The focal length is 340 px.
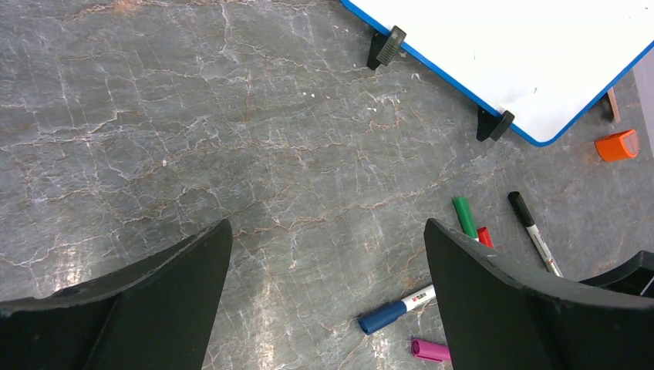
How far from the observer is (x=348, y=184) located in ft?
0.879

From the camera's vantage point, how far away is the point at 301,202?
0.245 m

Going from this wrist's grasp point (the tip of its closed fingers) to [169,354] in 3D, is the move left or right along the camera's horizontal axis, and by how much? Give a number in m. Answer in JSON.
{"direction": "left", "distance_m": 0.043}

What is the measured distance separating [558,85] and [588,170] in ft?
0.696

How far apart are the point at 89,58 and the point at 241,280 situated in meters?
0.161

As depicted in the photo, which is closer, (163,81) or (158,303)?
(158,303)

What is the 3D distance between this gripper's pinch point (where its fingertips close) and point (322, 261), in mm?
103

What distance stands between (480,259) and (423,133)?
240 mm

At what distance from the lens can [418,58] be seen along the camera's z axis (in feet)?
0.998

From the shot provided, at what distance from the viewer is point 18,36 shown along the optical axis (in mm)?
180

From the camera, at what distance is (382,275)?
26.9 cm

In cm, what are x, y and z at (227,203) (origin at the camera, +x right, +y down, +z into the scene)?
(-6.9, 1.1, 21.9)

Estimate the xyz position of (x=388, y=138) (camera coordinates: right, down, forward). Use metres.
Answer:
(0.049, -0.043, 0.298)

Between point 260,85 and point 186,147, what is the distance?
2.81 inches

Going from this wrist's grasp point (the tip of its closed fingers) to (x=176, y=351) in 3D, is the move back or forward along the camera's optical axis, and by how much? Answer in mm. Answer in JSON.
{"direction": "back", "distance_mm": 54}

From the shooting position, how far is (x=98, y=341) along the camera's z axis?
0.209ft

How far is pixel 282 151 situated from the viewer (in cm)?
24.5

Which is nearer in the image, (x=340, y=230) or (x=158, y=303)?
(x=158, y=303)

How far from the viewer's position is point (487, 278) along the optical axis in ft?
0.296

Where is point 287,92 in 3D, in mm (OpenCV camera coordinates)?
(-35, -72, 255)

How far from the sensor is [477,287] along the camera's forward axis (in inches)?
3.81

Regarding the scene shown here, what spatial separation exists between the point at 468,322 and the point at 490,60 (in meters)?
0.285

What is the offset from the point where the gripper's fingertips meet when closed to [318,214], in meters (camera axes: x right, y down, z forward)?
(-0.008, 0.003, 0.101)

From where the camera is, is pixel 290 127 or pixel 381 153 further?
pixel 381 153

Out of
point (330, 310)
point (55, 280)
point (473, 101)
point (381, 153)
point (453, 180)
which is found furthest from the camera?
point (473, 101)

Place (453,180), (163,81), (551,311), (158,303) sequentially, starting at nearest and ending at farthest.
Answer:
(551,311) < (158,303) < (163,81) < (453,180)

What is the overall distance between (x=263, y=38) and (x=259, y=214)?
13.4cm
